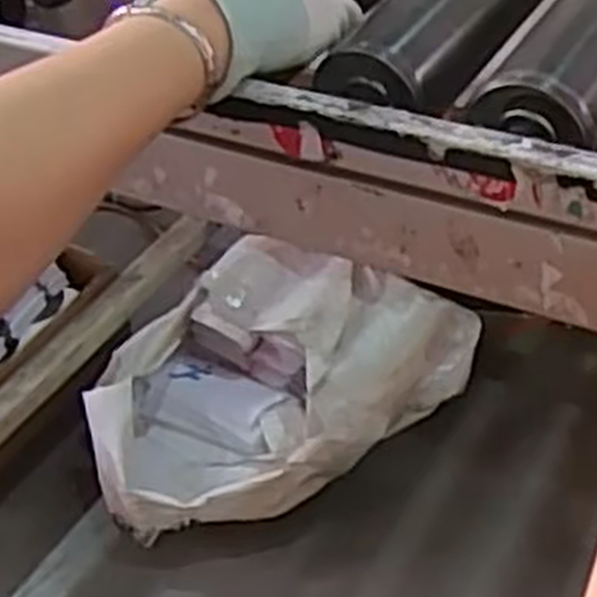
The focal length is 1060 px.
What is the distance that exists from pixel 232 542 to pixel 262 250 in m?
0.40

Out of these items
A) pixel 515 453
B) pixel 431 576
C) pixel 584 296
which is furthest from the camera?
pixel 515 453

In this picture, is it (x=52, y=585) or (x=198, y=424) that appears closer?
(x=52, y=585)

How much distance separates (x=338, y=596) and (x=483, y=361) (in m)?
0.38

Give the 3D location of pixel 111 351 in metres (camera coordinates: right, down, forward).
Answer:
(-0.218, 0.061, 1.264)

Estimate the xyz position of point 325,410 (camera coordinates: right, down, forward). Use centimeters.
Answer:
(2.9, 12.0, 114.8)

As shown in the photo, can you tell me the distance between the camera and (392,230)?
1.515ft

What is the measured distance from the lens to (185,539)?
117.3 cm

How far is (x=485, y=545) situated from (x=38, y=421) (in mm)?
526

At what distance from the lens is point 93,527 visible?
1.21m

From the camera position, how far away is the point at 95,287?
53.42 inches

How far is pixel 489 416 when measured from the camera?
4.157 ft

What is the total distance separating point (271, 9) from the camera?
471 mm

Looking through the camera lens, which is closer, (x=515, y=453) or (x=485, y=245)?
(x=485, y=245)

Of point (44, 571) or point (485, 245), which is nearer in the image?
point (485, 245)

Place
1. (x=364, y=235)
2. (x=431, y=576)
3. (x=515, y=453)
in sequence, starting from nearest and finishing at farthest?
(x=364, y=235) < (x=431, y=576) < (x=515, y=453)

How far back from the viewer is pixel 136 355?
49.47 inches

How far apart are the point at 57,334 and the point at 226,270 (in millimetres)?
228

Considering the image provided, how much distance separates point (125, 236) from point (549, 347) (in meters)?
0.73

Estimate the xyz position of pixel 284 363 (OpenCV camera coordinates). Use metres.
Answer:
(-0.017, 0.078, 1.302)

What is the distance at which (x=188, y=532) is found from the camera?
1.17m

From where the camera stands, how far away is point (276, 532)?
3.847 ft

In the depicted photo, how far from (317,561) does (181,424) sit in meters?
0.26
